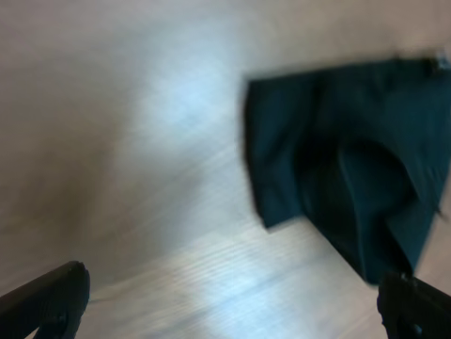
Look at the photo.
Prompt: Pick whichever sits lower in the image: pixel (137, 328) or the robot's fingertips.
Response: Pixel (137, 328).

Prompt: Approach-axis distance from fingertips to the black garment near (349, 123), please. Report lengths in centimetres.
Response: 20.7 cm.

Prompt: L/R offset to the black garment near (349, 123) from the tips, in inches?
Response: Right 4.3 in.

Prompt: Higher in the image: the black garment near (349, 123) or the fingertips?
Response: The black garment near (349, 123).

